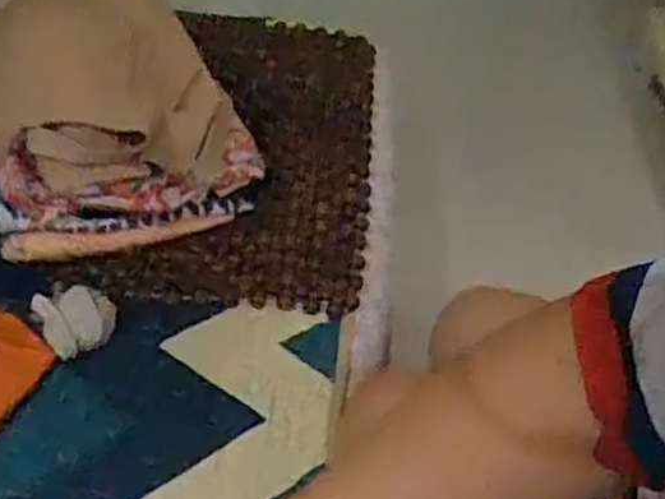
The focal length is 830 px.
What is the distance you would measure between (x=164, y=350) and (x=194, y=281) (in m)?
0.076

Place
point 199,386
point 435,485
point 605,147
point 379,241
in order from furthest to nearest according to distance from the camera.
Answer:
point 605,147
point 379,241
point 199,386
point 435,485

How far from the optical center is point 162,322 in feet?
2.428

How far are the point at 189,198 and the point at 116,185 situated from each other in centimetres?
7.2

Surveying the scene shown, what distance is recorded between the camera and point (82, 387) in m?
0.684

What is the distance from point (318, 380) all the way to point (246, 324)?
0.081 m

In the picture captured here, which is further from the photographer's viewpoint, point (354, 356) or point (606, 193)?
point (606, 193)

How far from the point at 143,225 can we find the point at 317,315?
178 millimetres

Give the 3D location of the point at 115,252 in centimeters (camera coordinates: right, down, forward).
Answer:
(-20.1, 0.2, 76.0)

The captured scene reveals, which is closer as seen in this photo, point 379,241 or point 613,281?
point 613,281

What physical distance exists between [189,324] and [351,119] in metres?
0.364

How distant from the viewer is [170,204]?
72.6 centimetres

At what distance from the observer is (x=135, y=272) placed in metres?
0.771

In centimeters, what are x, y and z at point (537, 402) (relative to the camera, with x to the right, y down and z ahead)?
(9.4, 7.0, 38.4)

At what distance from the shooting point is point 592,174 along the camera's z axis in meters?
1.393

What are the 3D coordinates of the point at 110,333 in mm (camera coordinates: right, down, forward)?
(-193, 73, 713)

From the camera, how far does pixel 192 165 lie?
70.2cm

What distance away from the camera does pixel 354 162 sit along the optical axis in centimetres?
94.5

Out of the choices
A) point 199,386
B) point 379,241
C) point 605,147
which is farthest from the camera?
point 605,147

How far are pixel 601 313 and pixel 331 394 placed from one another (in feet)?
1.164

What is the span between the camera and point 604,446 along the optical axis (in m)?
0.370

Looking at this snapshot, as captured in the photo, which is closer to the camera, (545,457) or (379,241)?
(545,457)

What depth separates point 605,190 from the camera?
4.786 feet
